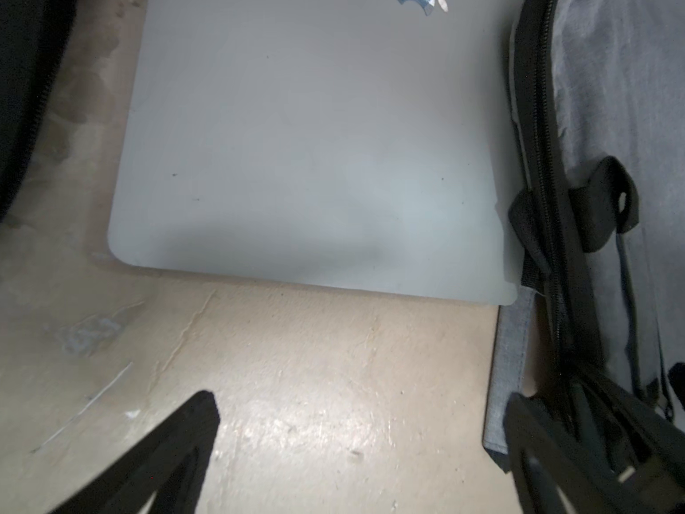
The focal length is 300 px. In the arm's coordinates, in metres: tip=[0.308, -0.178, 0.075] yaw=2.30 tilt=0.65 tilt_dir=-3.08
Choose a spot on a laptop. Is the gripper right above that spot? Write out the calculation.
Laptop: at (310, 143)
Where the gripper would land: (317, 354)
Offset right in the image ≈ -0.008 m
Offset up in the image ≈ 0.093 m
Image right, in the arm's axes = (cos(yaw), sin(yaw)) = (cos(2.30), sin(2.30)) = (-0.666, 0.746)
Image up, in the arm's axes = (-sin(yaw), cos(yaw)) = (-0.746, -0.666)
Move = offset right * image right + offset up * image up = -0.008 * (-0.666, 0.746) + 0.093 * (-0.746, -0.666) = (-0.064, -0.068) m
New position = tip + move = (0.308, -0.178) + (-0.064, -0.068) = (0.244, -0.246) m
Length of the move = sqrt((-0.064)^2 + (-0.068)^2) = 0.093 m
Lined up (within 0.02 m)? 0.093 >= 0.02, so no
